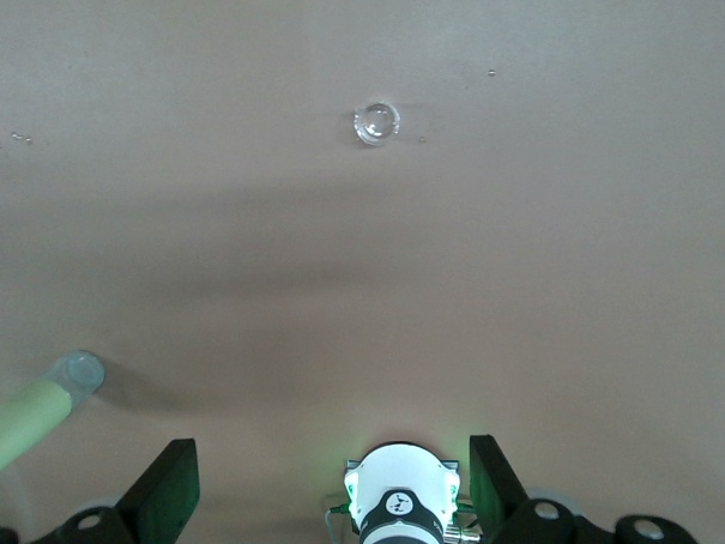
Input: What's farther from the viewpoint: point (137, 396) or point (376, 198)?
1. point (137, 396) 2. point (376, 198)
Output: 1. point (137, 396)
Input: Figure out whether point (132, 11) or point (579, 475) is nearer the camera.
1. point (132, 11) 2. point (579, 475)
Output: 1. point (132, 11)
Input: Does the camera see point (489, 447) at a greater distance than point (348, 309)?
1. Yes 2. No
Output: 2. No
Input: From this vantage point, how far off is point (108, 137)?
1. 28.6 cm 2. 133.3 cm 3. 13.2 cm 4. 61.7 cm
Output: 4. 61.7 cm
